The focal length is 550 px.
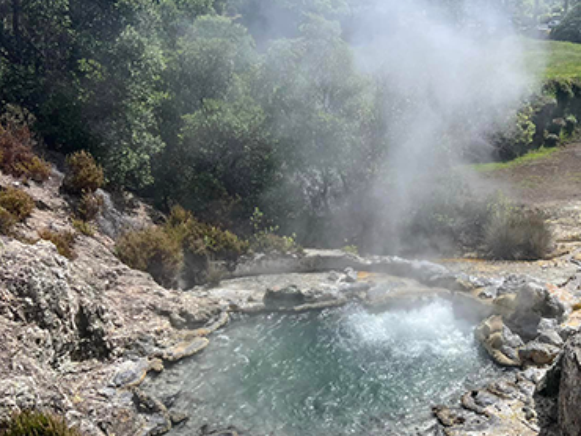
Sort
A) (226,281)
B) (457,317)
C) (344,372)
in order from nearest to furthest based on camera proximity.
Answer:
(344,372), (457,317), (226,281)

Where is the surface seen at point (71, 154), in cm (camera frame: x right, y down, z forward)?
(-699, -198, 1889)

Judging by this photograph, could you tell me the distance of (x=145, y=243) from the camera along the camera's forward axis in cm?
1759

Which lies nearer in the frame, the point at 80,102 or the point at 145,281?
the point at 145,281

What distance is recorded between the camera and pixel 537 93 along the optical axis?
3893 cm

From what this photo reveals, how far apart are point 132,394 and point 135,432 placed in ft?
4.30

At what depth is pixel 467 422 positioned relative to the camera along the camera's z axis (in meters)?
10.9

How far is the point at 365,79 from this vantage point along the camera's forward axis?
2345cm

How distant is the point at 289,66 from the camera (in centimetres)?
2314

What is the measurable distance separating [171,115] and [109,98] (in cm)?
303

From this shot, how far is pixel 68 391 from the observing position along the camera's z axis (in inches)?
475

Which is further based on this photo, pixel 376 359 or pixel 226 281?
pixel 226 281

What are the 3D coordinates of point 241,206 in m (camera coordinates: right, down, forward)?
(-1.83, -0.40, 21.45)

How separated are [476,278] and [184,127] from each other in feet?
39.4

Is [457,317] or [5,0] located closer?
[457,317]

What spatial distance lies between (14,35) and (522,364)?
19.5m

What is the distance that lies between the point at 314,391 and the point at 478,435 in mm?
3966

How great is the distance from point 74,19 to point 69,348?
1247cm

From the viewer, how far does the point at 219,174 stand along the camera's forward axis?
71.2 ft

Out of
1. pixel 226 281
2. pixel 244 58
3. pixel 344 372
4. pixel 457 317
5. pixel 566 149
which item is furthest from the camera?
pixel 566 149

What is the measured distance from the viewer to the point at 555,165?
3356cm

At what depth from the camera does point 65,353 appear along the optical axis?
42.7 feet

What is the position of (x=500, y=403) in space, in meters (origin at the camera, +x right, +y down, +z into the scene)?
(4.60, 4.08, 11.25)
